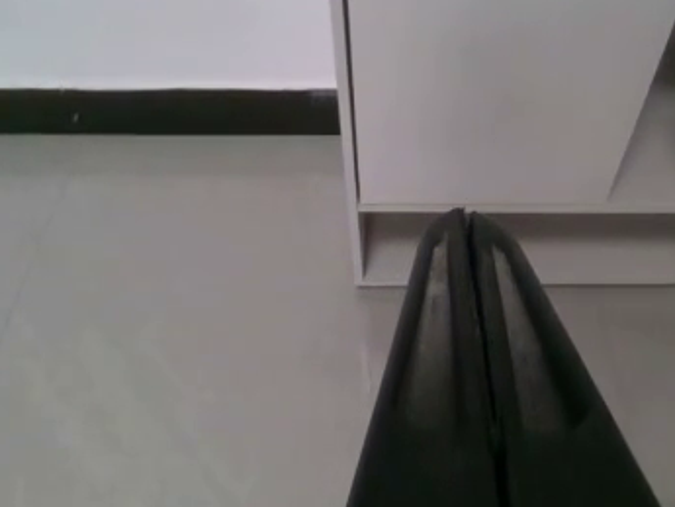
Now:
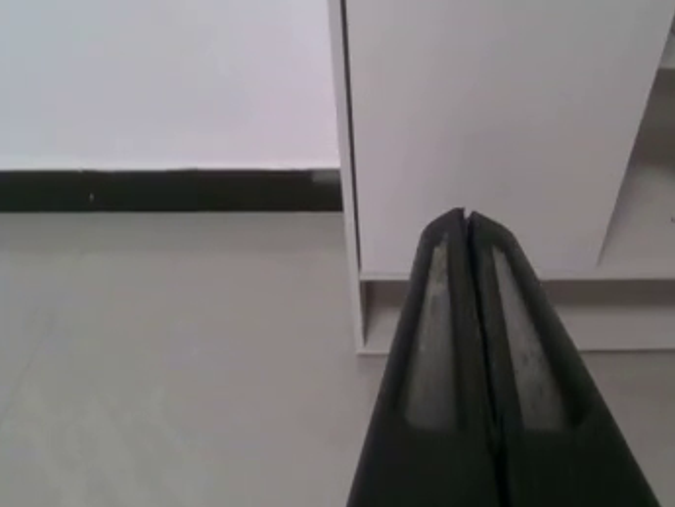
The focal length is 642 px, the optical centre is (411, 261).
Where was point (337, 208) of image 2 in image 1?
[335, 135]
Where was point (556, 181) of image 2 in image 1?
[570, 110]
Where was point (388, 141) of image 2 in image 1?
[388, 67]
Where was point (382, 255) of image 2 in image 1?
[382, 188]
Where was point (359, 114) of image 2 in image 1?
[356, 36]
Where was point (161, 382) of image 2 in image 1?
[155, 314]
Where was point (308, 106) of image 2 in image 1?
[302, 21]
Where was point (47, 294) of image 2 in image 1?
[35, 222]
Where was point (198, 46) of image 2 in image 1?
out of view
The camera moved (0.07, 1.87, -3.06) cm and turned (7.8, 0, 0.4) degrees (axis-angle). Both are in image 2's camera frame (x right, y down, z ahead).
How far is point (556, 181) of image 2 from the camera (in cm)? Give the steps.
In image 1: (570, 110)
Lens distortion: small
With the camera's turn undone = (570, 110) rotated by (-7.8, 0, -0.4) degrees = (566, 199)
Shift in y = 199 - 181 = 18 px
Pixels from centre = 199 - 261 = -62 px
Depth = (focal length × move down - pixels from centre × move ahead) / shift = (642 × 1.87 - (-62) × (-3.06)) / 18 = (1200.54 - 189.72) / 18 = 1010.82 / 18 = 56.2 cm
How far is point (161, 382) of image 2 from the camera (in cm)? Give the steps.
In image 1: (155, 314)
Lens distortion: small
With the camera's turn undone = (155, 314) rotated by (-7.8, 0, -0.4) degrees = (150, 405)
Shift in y = 405 - 382 = 23 px
Pixels from centre = 405 - 261 = 144 px
Depth = (focal length × move down - pixels from centre × move ahead) / shift = (642 × 1.87 - 144 × (-3.06)) / 23 = (1200.54 - (-440.64)) / 23 = 1641.18 / 23 = 71.4 cm
